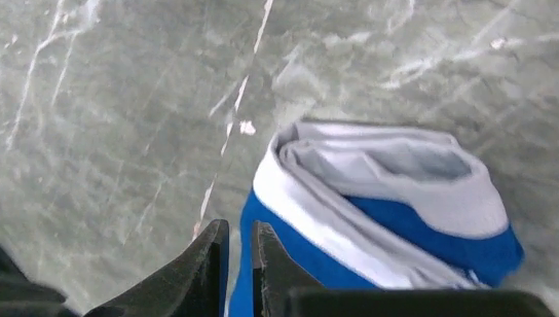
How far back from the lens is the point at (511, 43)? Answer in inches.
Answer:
5.5
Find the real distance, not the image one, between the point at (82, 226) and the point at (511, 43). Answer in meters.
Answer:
0.283
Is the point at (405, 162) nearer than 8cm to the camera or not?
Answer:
nope
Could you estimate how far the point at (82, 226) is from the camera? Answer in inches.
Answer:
12.2
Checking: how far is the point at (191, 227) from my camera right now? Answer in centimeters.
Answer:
24.3
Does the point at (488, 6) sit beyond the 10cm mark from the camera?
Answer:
yep
